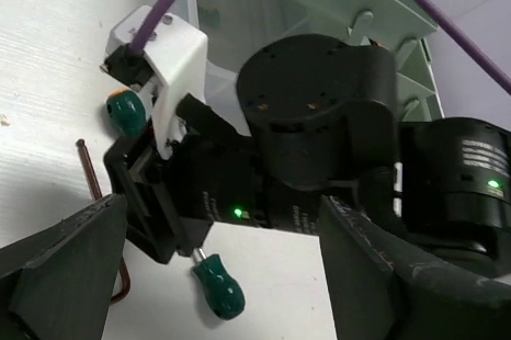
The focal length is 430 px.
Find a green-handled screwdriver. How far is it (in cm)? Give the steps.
Location: (224, 294)
Endpoints: (203, 289), (229, 276)
Size in the image = √((229 − 203)² + (289 − 276)²) = 29 px
Real size ≈ 2.7 cm
Distance = focal length × real size ÷ size in the image = 430 × 2.7 ÷ 29 = 40.0 cm
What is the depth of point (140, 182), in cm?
25.5
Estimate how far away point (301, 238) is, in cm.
52.4
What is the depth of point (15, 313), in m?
0.078
